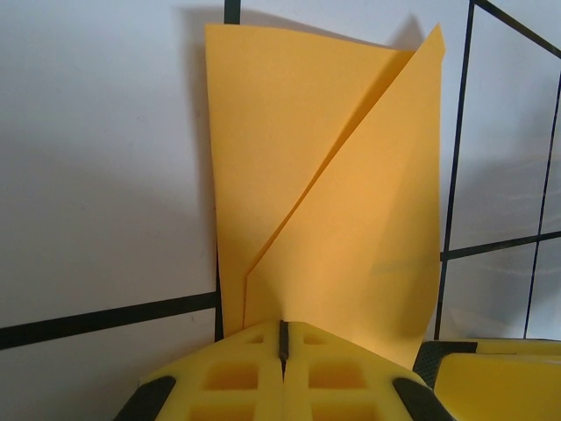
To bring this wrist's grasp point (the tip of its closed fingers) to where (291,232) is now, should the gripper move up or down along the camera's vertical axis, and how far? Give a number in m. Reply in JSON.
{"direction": "up", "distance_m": 0.029}

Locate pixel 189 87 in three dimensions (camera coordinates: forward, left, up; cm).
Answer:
(7.3, 1.9, 2.7)

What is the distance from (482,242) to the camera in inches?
6.24

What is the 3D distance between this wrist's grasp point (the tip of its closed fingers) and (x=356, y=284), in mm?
30

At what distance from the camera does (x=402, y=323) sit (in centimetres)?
12.8

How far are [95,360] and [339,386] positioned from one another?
0.051m

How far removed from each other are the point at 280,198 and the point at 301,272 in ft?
0.071

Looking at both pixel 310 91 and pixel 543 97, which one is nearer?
pixel 310 91

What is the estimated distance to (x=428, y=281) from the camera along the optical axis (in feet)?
0.440

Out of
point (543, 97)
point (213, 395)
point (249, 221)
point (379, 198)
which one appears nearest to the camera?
point (213, 395)

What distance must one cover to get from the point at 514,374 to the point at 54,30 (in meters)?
0.130

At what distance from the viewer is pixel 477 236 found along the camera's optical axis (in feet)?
0.508

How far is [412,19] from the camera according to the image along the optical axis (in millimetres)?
111

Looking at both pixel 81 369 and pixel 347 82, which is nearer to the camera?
pixel 81 369

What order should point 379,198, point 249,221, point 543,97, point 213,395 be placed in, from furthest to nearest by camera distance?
point 543,97 → point 379,198 → point 249,221 → point 213,395

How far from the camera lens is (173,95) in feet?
0.235

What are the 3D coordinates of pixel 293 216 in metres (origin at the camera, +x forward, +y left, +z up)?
(0.091, -0.004, -0.001)

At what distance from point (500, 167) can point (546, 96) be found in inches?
2.29

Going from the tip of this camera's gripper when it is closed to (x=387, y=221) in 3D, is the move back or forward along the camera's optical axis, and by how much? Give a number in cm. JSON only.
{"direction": "forward", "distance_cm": 2.1}

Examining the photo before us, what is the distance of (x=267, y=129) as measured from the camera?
84 mm

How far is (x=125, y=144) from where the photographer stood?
0.068 metres

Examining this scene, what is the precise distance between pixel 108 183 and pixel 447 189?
0.121 m

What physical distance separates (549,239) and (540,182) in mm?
43

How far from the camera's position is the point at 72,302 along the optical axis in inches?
2.58

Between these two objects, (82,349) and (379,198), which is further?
(379,198)

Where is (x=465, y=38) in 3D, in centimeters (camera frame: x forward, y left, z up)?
(13.0, -7.1, 6.6)

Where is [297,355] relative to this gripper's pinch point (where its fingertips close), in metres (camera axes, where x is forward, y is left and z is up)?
(-0.022, -0.002, 0.004)
